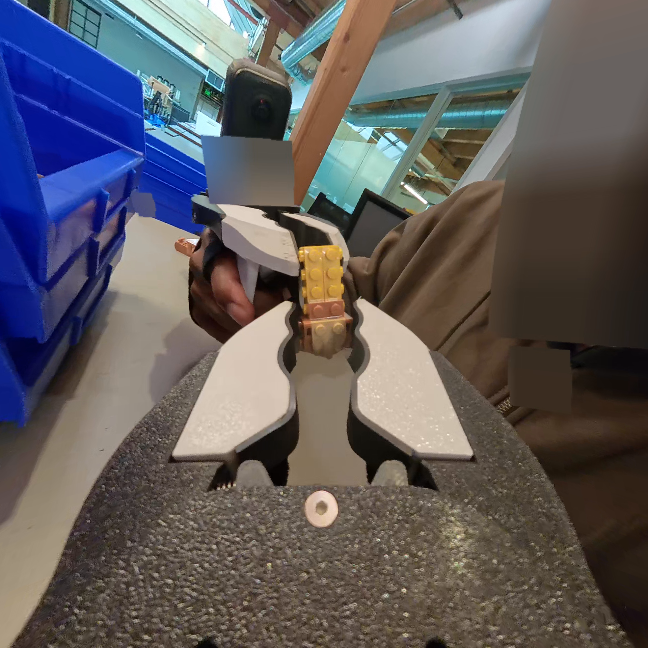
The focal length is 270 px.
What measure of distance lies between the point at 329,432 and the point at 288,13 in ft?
21.121

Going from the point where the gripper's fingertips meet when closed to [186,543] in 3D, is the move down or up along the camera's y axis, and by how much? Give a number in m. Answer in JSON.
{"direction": "down", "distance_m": 0.046}

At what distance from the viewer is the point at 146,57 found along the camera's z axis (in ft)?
15.890

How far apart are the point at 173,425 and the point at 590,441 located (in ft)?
0.767

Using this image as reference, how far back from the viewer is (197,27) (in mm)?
4723

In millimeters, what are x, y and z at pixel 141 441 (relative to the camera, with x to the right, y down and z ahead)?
(-44, 28, 65)

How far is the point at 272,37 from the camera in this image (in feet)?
14.641

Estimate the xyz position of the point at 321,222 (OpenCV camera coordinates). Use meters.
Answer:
(-0.002, -0.070, 0.188)

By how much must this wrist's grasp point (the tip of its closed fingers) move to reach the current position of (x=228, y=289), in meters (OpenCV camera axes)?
(-0.054, -0.010, 0.011)

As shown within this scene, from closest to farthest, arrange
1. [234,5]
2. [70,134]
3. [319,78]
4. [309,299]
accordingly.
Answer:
[309,299], [70,134], [319,78], [234,5]

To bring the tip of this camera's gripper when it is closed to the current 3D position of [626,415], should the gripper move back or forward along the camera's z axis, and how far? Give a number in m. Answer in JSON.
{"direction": "forward", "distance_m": 0.021}

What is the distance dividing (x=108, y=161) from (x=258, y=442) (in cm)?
20.5

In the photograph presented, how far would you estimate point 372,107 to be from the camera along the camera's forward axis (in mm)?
4315

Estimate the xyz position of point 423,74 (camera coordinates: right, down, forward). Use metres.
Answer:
(1.045, -2.616, 2.850)

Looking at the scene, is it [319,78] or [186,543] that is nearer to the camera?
[186,543]

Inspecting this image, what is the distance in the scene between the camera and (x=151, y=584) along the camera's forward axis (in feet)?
0.135

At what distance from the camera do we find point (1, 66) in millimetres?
64

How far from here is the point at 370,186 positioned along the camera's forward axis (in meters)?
3.691

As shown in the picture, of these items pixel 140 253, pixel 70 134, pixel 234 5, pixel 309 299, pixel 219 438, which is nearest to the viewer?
pixel 219 438

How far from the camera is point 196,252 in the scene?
8.06 inches

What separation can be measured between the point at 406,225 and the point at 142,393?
383 mm

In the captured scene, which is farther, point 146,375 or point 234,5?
point 234,5

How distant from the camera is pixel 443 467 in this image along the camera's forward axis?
60mm

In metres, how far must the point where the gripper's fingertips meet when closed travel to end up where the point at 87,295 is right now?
0.158

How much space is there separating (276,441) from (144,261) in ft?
1.206

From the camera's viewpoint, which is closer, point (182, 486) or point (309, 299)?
point (182, 486)

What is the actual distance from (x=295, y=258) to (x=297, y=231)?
0.058 metres
